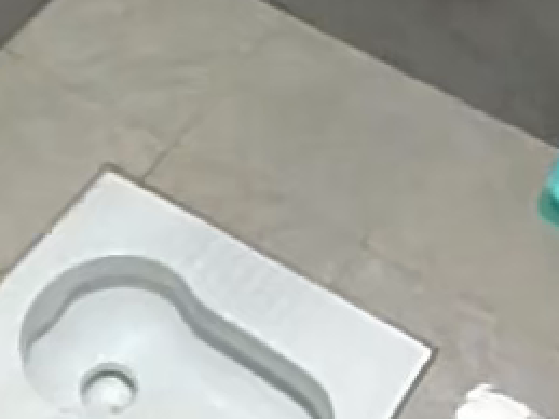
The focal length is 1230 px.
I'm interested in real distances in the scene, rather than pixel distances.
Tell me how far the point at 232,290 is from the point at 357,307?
0.175 metres

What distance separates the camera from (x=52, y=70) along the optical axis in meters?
1.836

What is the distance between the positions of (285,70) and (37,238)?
1.522 ft

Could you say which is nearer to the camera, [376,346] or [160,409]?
[376,346]

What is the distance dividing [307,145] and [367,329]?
1.144 feet

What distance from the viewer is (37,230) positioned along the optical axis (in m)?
1.783

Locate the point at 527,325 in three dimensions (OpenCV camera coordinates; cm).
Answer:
(33.5, 15.6, 165.2)

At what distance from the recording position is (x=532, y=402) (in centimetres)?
157.5

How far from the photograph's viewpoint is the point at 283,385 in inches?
65.28

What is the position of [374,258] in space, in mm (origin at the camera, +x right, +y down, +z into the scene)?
(134, 68, 1730)

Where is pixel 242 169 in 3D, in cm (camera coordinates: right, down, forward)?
(-5.4, -5.9, 180.5)

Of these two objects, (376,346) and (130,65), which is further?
(130,65)

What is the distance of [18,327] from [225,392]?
0.305m

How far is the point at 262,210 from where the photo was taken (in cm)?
177.4

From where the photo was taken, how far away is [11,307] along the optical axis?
5.405 feet

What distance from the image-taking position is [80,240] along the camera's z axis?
1.683 metres

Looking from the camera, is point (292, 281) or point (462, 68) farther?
point (462, 68)

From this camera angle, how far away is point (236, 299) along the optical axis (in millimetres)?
1650

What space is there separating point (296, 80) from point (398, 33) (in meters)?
0.171

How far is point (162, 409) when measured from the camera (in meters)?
1.754

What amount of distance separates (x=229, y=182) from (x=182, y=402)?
1.062 ft
